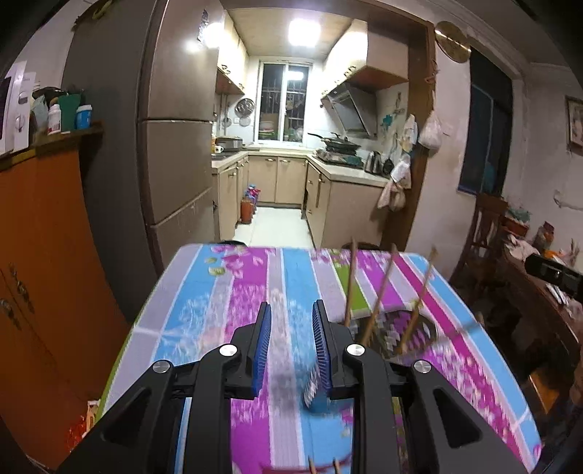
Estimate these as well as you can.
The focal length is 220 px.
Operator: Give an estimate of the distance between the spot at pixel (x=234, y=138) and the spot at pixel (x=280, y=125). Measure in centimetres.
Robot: 92.6 cm
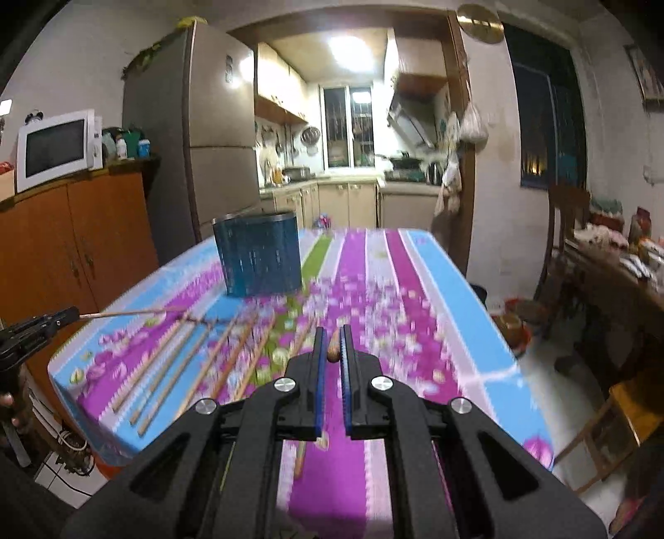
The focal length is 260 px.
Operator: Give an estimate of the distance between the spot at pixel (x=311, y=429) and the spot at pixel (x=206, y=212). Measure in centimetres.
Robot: 115.5 cm
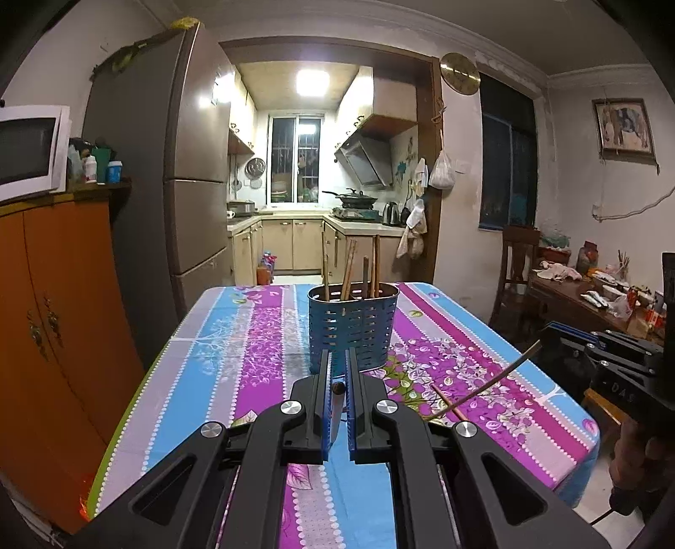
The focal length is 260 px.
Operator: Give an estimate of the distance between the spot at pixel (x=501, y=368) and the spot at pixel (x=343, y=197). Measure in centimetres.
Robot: 225.8 cm
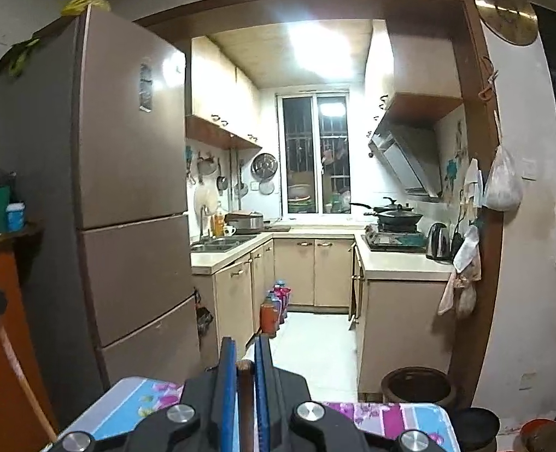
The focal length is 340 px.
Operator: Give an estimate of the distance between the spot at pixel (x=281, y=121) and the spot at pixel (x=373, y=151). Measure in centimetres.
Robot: 104.0 cm
